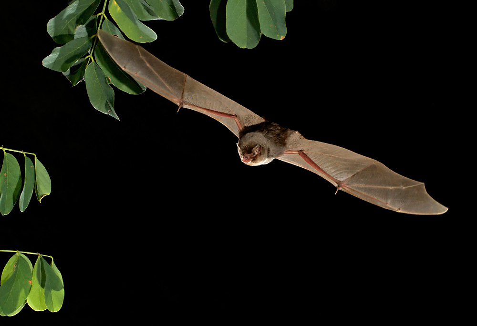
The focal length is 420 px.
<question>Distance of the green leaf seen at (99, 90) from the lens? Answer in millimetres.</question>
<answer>355</answer>
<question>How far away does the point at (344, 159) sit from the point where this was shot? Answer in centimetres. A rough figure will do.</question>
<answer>36</answer>
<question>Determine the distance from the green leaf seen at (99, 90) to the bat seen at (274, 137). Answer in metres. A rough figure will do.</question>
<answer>0.15</answer>
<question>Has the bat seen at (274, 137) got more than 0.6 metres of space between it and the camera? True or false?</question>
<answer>false</answer>
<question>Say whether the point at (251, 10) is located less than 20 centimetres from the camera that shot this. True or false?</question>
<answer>false</answer>
